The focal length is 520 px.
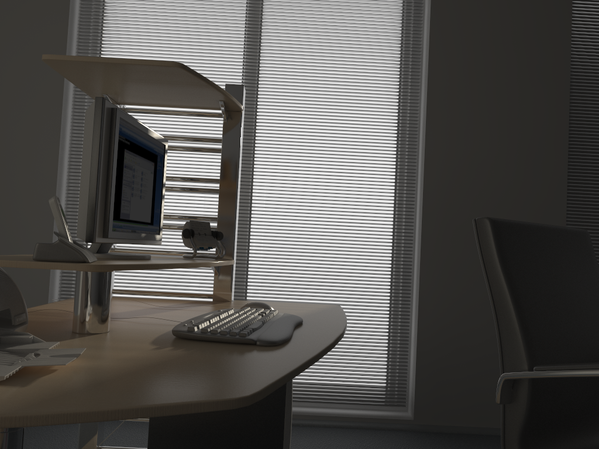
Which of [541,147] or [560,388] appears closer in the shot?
[560,388]

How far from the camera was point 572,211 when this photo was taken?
2936 mm

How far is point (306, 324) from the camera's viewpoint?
1468 mm

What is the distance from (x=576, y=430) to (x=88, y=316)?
47.3 inches

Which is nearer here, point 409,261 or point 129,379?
point 129,379

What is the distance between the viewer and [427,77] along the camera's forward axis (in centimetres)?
289

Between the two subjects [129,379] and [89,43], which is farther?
[89,43]

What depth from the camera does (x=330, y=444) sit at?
252cm

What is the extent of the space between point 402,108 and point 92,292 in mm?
2315

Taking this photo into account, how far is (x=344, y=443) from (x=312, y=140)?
63.6 inches

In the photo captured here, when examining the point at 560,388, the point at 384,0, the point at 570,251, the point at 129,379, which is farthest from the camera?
the point at 384,0

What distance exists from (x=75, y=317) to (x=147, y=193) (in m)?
0.57

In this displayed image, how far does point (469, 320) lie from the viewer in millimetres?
2830

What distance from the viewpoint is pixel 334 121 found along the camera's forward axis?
305cm

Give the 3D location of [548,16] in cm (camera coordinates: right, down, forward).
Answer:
(140, -117, 291)

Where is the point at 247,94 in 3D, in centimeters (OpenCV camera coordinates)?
(-30, -74, 295)

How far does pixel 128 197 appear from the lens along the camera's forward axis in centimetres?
149

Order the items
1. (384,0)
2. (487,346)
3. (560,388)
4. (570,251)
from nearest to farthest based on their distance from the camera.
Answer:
(560,388)
(570,251)
(487,346)
(384,0)

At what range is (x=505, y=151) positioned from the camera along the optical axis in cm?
288

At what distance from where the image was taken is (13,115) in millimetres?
2834

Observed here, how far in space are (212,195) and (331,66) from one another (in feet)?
3.29

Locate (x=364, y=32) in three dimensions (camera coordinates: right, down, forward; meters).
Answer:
(0.37, -1.11, 2.99)

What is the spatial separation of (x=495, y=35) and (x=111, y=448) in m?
2.79
